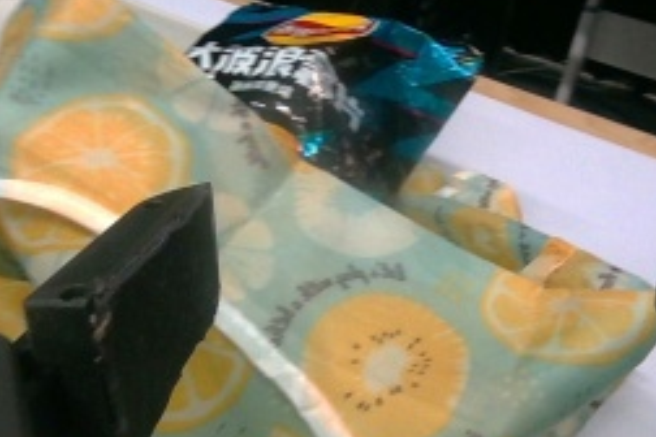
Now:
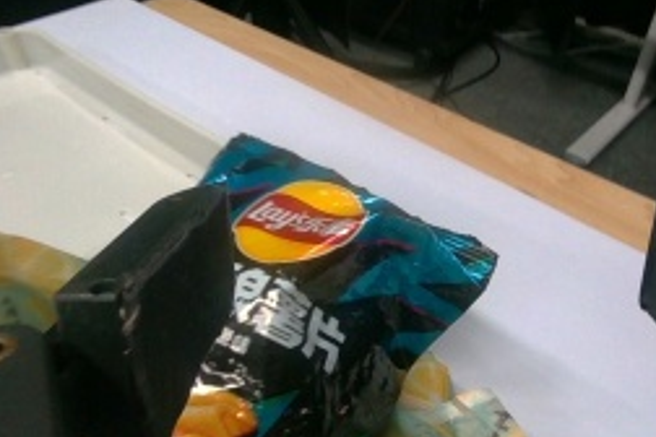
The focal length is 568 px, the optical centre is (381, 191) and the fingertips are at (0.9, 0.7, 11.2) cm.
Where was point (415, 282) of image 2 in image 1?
[414, 85]
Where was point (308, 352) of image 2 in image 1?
[339, 110]
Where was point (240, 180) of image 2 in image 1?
[257, 16]
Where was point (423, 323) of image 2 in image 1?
[420, 127]
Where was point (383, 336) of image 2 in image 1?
[388, 140]
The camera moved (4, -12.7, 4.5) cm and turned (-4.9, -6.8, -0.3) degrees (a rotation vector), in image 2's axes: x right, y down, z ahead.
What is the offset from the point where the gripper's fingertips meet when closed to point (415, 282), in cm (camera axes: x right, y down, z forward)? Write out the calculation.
In image 1: (414, 85)
Lens distortion: small
Corrected for the turn = (414, 85) rotated by (4.9, 6.8, 0.3) degrees = (485, 32)
Parallax in y = 32 - 282 = -250 px
Pixels from centre = 32 - 191 = -159 px
Depth = (focal length · move down - pixels from centre · move ahead) / parallax = (568 · (-12.7) - (-159) · 4.5) / (-250) = (-7213.6 - (-715.5)) / (-250) = -6498.1 / (-250) = 26.0 cm
Right of the camera = (x - centre x) · depth / focal length = (415 - 381) · 26.0 / 568 = 1.6 cm
Down from the camera = (y - centre y) · depth / focal length = (282 - 191) · 26.0 / 568 = 4.2 cm
Offset = (right, down, depth) - fingertips = (1.6, 4.2, 26.0) - (0.9, 0.7, 11.2) = (0.7, 3.5, 14.8) cm
Would the fingertips close on that exact spot? no
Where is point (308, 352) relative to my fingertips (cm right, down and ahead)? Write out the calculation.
In image 1: (339, 110)
Lens distortion: small
Corrected for the turn = (339, 110) rotated by (4.9, 6.8, 0.3) degrees = (407, 60)
Parallax in y = 60 - 352 = -292 px
Pixels from centre = 60 - 191 = -131 px
Depth = (focal length · move down - pixels from centre · move ahead) / parallax = (568 · (-12.7) - (-131) · 4.5) / (-292) = (-7213.6 - (-589.5)) / (-292) = -6624.1 / (-292) = 22.7 cm
Right of the camera = (x - centre x) · depth / focal length = (308 - 381) · 22.7 / 568 = -2.9 cm
Down from the camera = (y - centre y) · depth / focal length = (352 - 191) · 22.7 / 568 = 6.4 cm
Offset = (right, down, depth) - fingertips = (-2.9, 6.4, 22.7) - (0.9, 0.7, 11.2) = (-3.8, 5.7, 11.5) cm
Would the fingertips close on that exact spot? no
